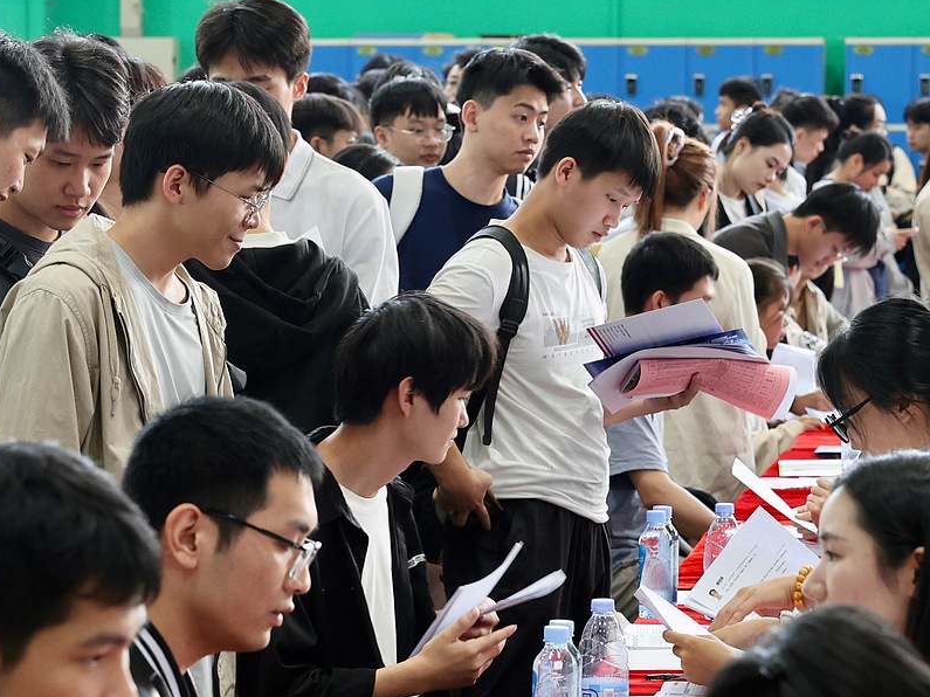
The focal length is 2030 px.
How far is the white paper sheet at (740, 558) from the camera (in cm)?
365.6
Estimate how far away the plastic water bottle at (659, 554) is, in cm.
405.9
